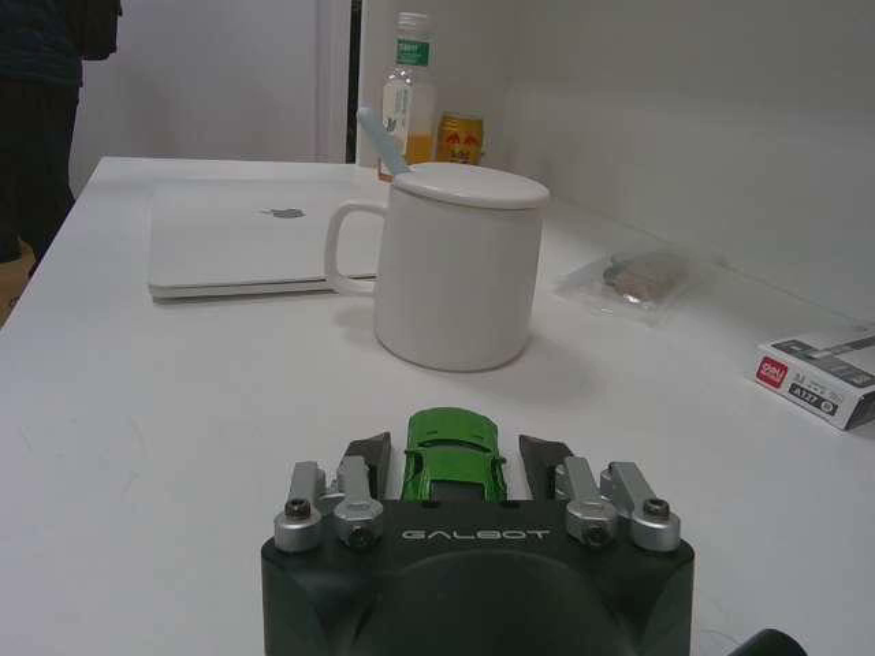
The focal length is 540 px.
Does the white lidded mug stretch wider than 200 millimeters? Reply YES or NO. NO
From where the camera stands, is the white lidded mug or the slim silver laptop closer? white lidded mug
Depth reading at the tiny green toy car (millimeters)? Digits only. 194
